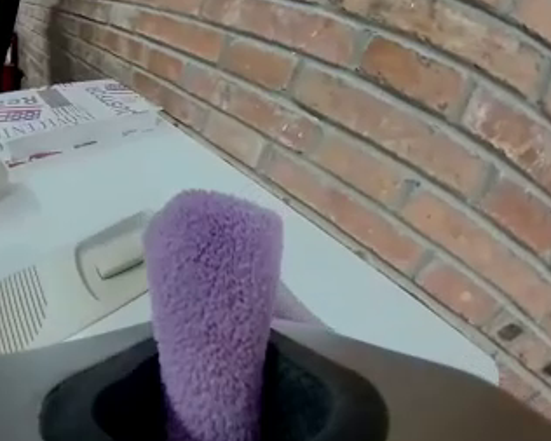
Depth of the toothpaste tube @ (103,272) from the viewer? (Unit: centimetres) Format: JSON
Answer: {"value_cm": null}
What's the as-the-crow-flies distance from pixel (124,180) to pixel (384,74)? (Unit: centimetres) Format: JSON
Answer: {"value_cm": 32.3}
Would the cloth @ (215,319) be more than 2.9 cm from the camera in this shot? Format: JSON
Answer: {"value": true}
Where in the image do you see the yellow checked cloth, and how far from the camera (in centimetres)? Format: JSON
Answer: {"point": null, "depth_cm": null}
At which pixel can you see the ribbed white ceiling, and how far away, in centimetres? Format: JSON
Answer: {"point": null, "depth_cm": null}
